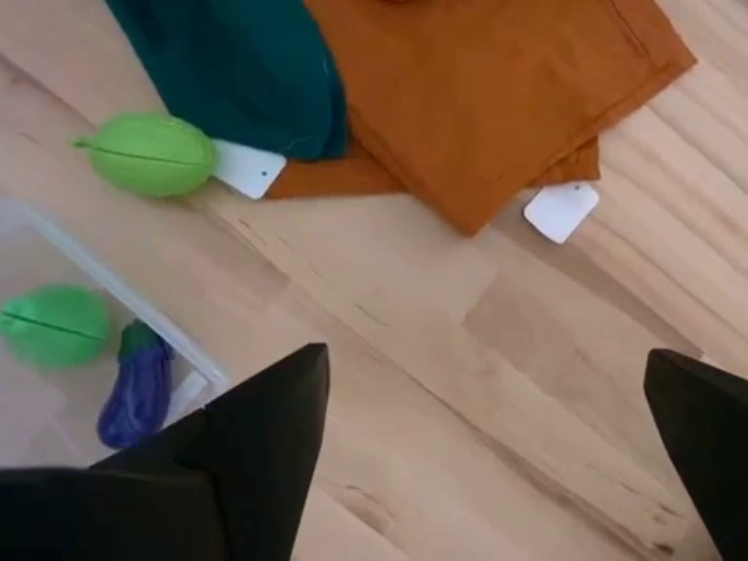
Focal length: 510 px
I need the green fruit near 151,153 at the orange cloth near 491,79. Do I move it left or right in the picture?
right
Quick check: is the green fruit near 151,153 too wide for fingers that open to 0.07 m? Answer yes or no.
no
